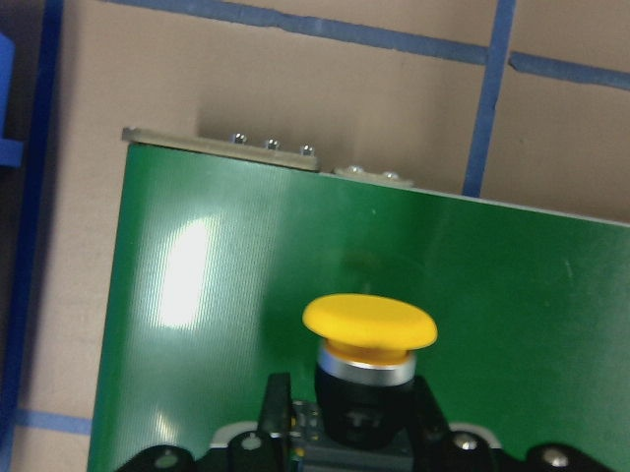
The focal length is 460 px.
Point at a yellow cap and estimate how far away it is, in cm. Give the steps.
Location: (366, 328)
Endpoints: (304, 319), (435, 338)
Apparent size = √((435 − 304)² + (338 − 319)²) = 132 px
Real size ≈ 4.2 cm
Distance from the camera = focal length × real size ÷ apparent size = 460 × 4.2 ÷ 132 = 14.6 cm
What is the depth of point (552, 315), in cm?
19.1
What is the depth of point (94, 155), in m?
0.251
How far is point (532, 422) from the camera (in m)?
0.193
